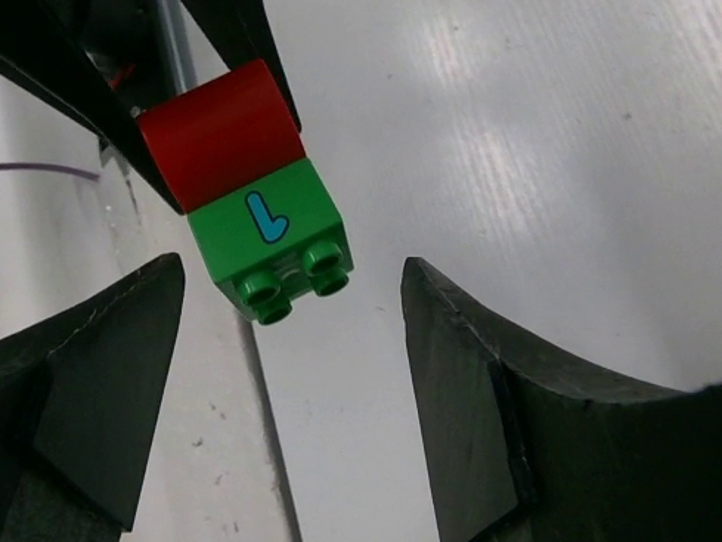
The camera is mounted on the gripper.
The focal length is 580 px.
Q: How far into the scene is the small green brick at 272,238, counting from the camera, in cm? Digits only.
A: 12.8
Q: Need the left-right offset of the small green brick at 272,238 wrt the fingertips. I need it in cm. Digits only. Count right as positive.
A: -0.3
